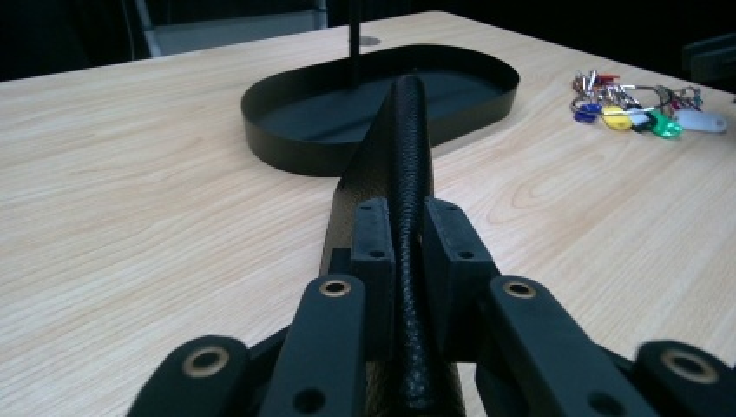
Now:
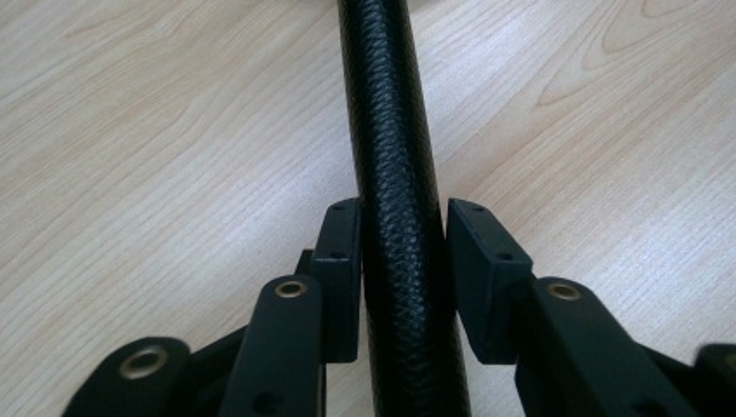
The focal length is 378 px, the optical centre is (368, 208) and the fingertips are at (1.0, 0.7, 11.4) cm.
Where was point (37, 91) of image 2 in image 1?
[17, 204]
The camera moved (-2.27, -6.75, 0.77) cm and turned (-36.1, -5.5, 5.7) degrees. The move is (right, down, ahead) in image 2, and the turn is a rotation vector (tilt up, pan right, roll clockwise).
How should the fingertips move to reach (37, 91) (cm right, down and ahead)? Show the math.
In image 1: (17, 204)
Lens distortion: small
With the camera's turn undone = (17, 204) rotated by (36.1, 5.5, -5.7) degrees = (9, -17)
Parallax in y = -17 - 91 = -108 px
Pixels from centre = -17 - 208 = -225 px
Depth = (focal length · move down - pixels from centre · move ahead) / parallax = (378 · (-6.75) - (-225) · 0.77) / (-108) = (-2551.5 - (-173.25)) / (-108) = -2378.25 / (-108) = 22.0 cm
Right of the camera ≈ -19.5 cm
Down from the camera ≈ -6.9 cm
Offset = (right, down, depth) - fingertips = (-19.5, -6.9, 22.0) - (1.0, 0.7, 11.4) = (-20.5, -7.6, 10.6) cm
Would the fingertips close on that exact spot? no
